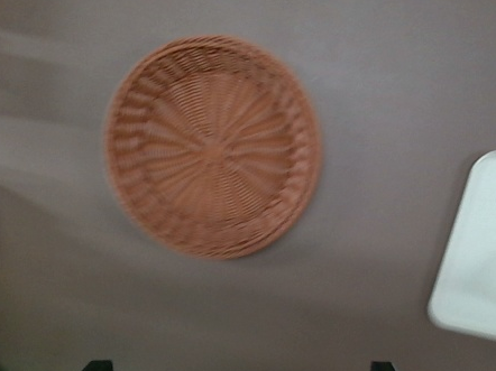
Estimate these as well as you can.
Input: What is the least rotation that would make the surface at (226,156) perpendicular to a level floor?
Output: Roughly 88°
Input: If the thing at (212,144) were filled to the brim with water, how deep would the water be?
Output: Roughly 4.5 cm
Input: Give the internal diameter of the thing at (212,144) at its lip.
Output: Roughly 26.9 cm
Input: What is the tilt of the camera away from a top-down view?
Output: Roughly 10°
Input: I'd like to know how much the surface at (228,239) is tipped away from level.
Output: Roughly 47°
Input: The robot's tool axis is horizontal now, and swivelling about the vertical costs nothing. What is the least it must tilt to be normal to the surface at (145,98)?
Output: Roughly 41°
